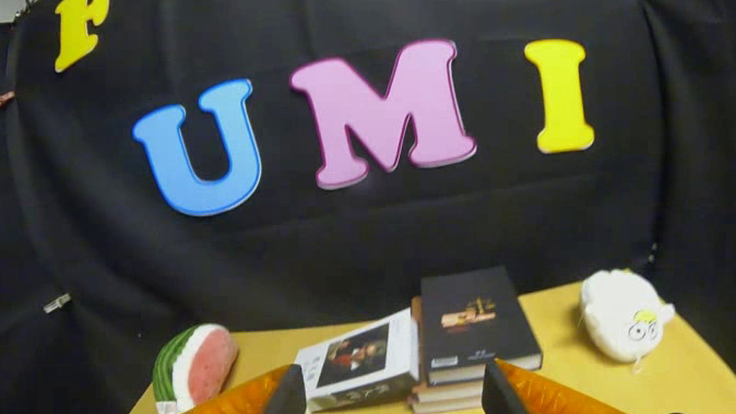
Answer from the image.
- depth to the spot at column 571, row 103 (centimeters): 73.6
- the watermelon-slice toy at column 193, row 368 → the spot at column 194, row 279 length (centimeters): 33.7
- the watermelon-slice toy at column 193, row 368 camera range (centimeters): 56.4
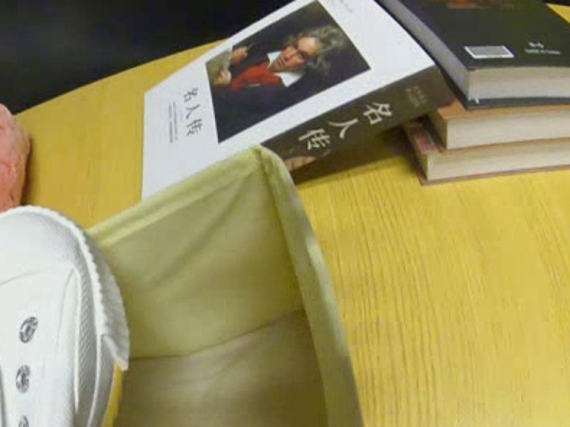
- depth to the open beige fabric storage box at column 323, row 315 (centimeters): 15.3
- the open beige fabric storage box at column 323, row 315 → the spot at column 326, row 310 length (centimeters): 0.2
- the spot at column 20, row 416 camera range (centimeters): 11.1
